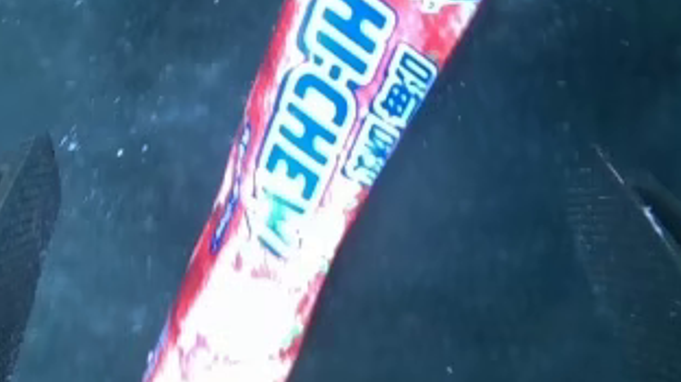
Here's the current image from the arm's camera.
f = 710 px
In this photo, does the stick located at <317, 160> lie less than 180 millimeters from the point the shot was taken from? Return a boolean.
True
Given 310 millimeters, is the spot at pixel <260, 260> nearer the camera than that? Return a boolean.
True
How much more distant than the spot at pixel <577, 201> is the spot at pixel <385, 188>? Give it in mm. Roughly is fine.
21 millimeters behind.
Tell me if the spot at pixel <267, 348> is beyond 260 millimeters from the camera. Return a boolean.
False
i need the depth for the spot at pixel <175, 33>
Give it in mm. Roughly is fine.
Roughly 131 millimeters.
